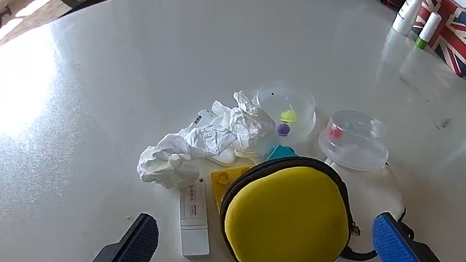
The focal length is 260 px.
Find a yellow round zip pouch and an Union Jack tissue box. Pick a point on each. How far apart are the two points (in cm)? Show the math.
Yellow round zip pouch: at (287, 222), depth ≈ 13.7 cm
Union Jack tissue box: at (462, 38), depth ≈ 29.4 cm
Difference across the image ≈ 36.5 cm
Depth difference = 29.4 - 13.7 = 15.7 cm
Distance = sqrt(difference across the image^2 + depth difference^2) = sqrt(36.5^2 + 15.7^2) = 39.7 cm
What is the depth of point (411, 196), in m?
0.205
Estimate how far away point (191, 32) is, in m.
0.290
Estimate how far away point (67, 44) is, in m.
0.264
